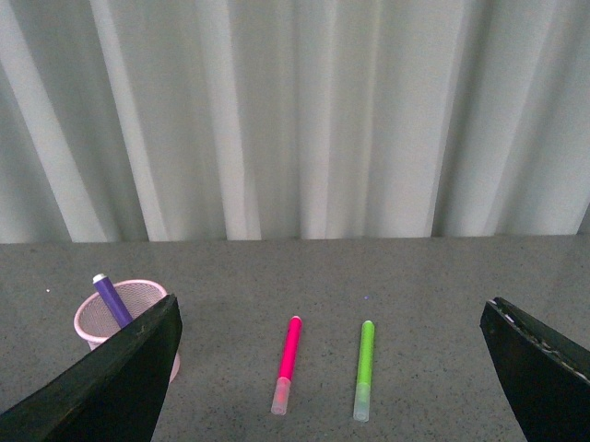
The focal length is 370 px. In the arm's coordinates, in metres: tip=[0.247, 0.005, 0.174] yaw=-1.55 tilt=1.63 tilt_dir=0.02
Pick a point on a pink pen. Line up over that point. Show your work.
Pink pen: at (289, 352)
Spot straight below the gripper: below the picture
Error right in the picture ≈ -0.023 m
Error up in the picture ≈ 0.239 m
Picture right, in the arm's axes = (cos(yaw), sin(yaw)) = (cos(-1.55), sin(-1.55)) = (0.021, -1.000)
Picture up, in the arm's axes = (-sin(yaw), cos(yaw)) = (1.000, 0.021)
Move = error right × picture right + error up × picture up = -0.023 × (0.021, -1.000) + 0.239 × (1.000, 0.021) = (0.239, 0.028) m
New position = tip + move = (0.247, 0.005) + (0.239, 0.028) = (0.486, 0.033) m
Distance to move = √(0.239² + 0.028²) = 0.241 m
Lined up before moving (within 0.02 m)? 0.241 ≥ 0.02, so no
